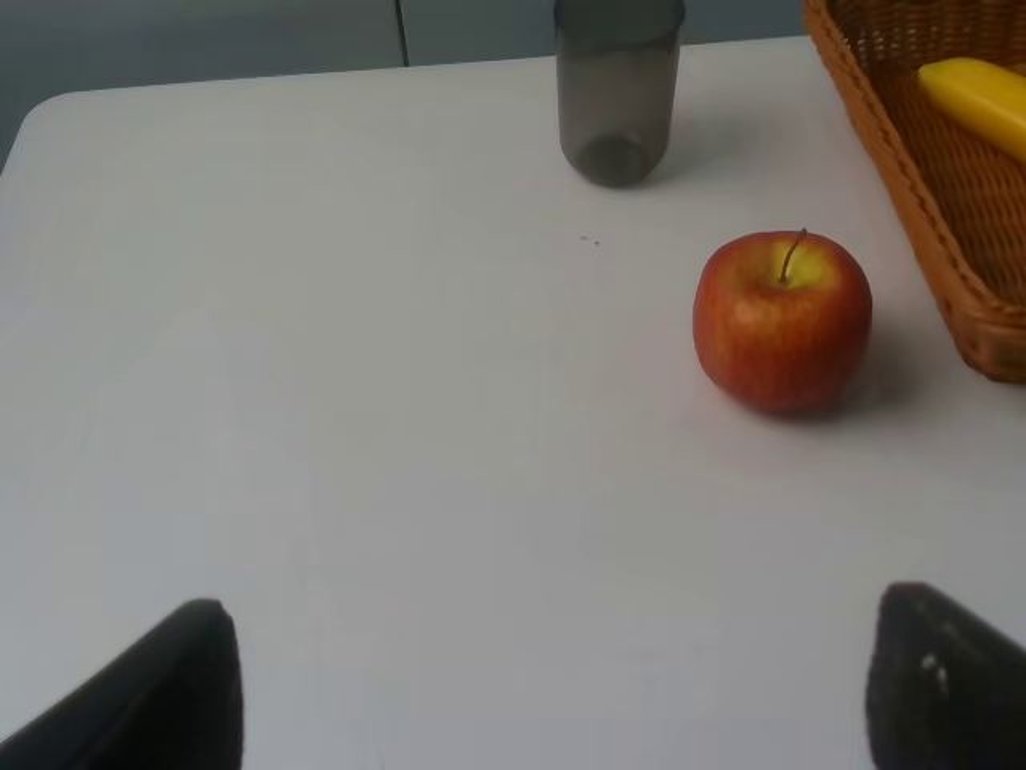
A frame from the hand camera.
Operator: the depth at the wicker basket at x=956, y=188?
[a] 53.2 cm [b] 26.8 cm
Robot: [a]
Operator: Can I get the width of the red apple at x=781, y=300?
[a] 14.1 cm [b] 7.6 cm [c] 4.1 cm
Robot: [b]
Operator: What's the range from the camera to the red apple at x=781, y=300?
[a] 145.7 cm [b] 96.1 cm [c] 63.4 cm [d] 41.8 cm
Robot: [d]
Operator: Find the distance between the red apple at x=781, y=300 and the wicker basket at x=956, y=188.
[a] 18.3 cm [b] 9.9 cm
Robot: [a]
